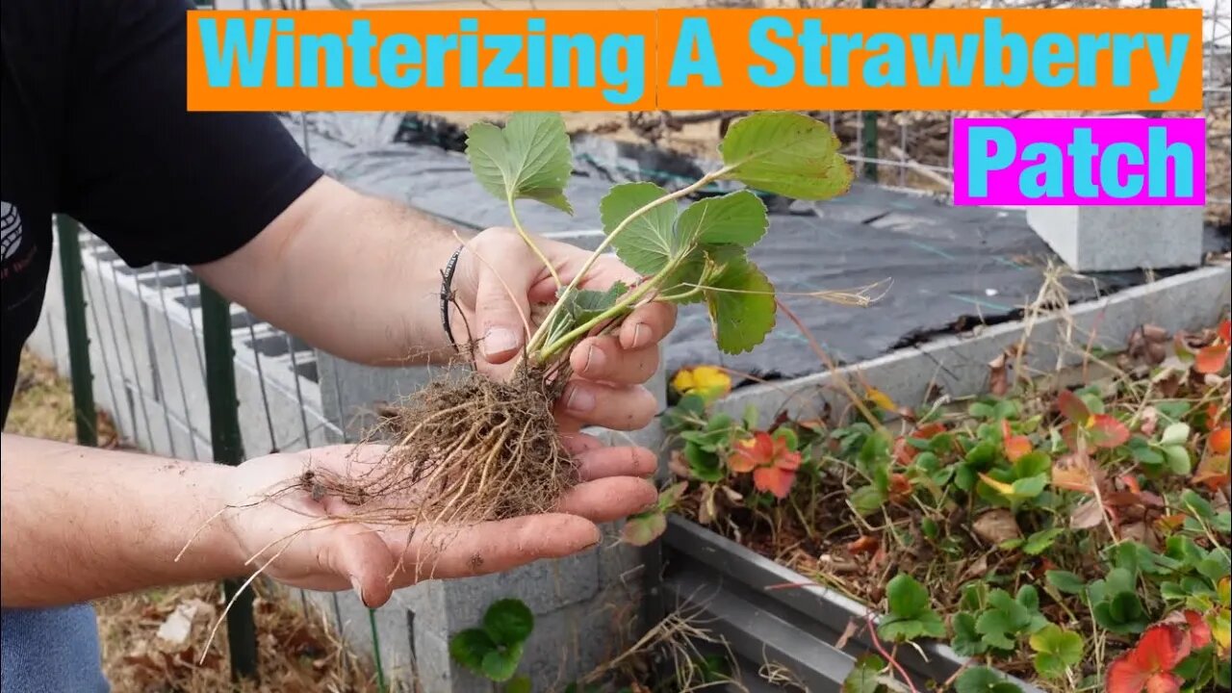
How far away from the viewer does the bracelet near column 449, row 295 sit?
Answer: 3.1 ft
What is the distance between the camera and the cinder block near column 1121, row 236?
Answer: 5.7 ft
